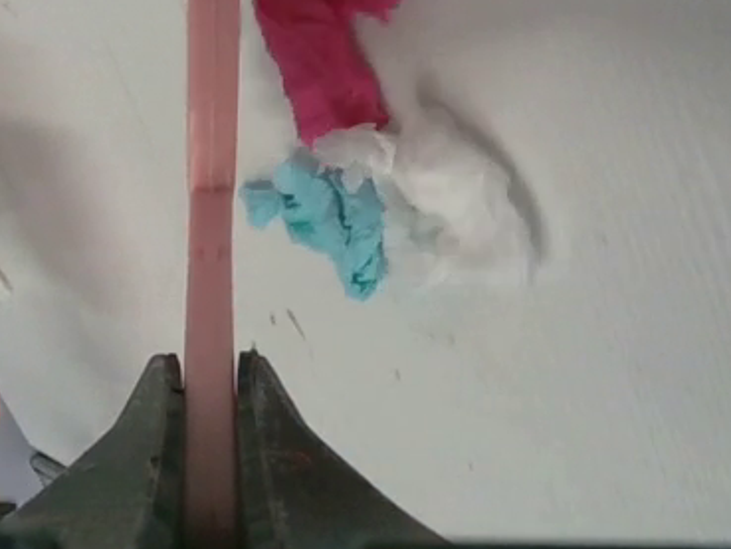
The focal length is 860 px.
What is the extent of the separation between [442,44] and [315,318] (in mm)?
154

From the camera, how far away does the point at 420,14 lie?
0.24 meters

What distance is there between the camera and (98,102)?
1.290ft

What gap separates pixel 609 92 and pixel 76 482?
0.17m

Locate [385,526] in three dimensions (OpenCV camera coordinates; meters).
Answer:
(0.001, 0.022, 0.077)

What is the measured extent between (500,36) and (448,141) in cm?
4.0

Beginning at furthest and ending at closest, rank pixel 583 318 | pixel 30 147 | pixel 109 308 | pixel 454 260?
pixel 109 308 > pixel 30 147 > pixel 454 260 > pixel 583 318

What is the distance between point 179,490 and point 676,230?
0.583 ft

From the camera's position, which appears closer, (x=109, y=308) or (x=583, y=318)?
(x=583, y=318)

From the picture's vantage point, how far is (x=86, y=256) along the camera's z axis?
1.669 feet

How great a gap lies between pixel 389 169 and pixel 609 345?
0.09 meters

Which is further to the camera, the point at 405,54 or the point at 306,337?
the point at 306,337

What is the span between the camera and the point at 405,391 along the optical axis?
13.82 inches

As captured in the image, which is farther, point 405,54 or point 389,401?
point 389,401

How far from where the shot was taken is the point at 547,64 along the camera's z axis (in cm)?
22.7

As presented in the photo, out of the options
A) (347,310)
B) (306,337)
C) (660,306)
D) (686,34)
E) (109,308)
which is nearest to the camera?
(686,34)

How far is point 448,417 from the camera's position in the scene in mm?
342

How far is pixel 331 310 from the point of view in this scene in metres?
0.35

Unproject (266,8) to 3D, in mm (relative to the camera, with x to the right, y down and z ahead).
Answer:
(-30, -80, 255)

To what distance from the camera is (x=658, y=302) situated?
0.25 meters

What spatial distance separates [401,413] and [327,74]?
0.16 meters

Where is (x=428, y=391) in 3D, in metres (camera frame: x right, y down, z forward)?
(0.023, 0.045, 0.340)

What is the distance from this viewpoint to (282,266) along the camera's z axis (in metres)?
0.36
